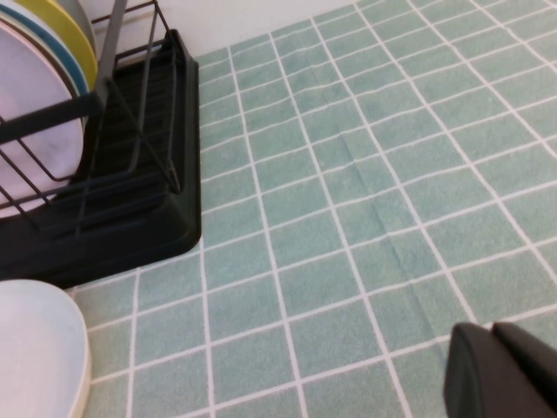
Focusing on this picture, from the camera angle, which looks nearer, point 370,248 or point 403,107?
point 370,248

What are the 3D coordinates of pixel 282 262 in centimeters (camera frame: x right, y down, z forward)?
(0.7, 3.2, 35.6)

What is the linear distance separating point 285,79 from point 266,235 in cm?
20.2

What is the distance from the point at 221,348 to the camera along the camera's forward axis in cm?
32.2

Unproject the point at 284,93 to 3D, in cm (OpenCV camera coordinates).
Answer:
(1.2, -11.5, 49.7)

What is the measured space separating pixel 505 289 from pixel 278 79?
12.04 inches

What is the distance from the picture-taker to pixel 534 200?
13.23 inches

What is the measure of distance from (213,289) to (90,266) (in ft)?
0.313

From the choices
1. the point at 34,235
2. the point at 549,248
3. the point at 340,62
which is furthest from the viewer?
the point at 340,62

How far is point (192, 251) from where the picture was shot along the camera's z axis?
1.258 feet

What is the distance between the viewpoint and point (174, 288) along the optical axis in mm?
363

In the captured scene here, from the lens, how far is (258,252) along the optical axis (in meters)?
0.367

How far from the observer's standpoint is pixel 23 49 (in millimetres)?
369

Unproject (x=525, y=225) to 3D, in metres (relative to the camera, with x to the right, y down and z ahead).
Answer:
(0.156, 0.006, 0.326)

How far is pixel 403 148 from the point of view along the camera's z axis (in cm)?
39.9

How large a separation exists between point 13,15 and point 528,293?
1.209ft

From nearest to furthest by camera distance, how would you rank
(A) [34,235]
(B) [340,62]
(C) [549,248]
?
(C) [549,248]
(A) [34,235]
(B) [340,62]

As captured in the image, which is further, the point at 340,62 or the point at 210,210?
the point at 340,62

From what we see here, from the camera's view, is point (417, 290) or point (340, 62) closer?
point (417, 290)

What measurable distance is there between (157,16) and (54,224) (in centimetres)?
28.0

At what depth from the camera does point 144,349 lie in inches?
13.17

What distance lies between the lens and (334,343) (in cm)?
30.5

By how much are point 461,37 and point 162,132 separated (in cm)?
28.2
